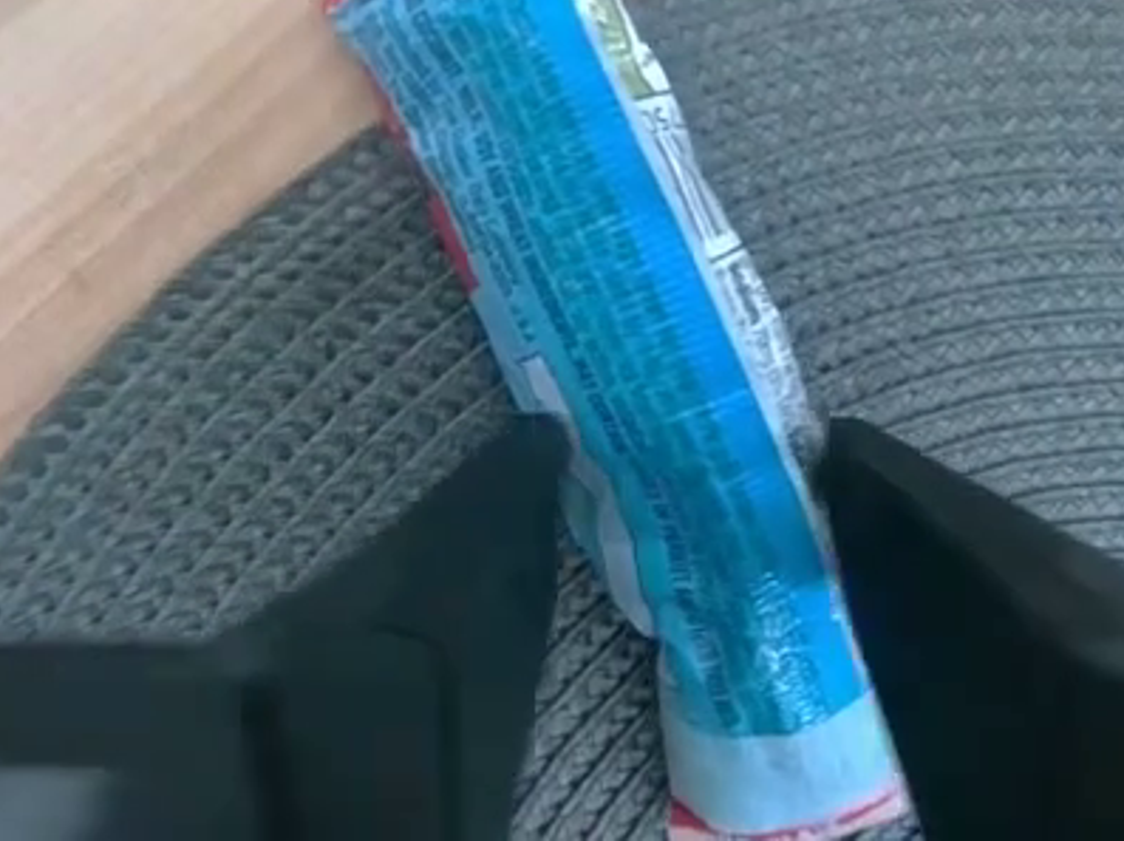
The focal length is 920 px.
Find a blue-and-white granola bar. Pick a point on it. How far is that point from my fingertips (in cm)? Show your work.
Where the fingertips would meet: pixel (689, 486), depth ≈ 10.9 cm
Blue-and-white granola bar: pixel (618, 332), depth ≈ 10.0 cm
Forward = object depth - fingertip depth = 10.0 - 10.9 = -0.9 cm
Right of the fingertips ≈ -0.9 cm
Down from the fingertips ≈ -1.8 cm
Distance = √(forward² + right² + down²) = √((-0.9)² + (-0.9)² + (-1.8)²) = 2.2 cm
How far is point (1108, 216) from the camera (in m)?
0.134
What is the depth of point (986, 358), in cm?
13.0
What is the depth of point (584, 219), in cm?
9.9
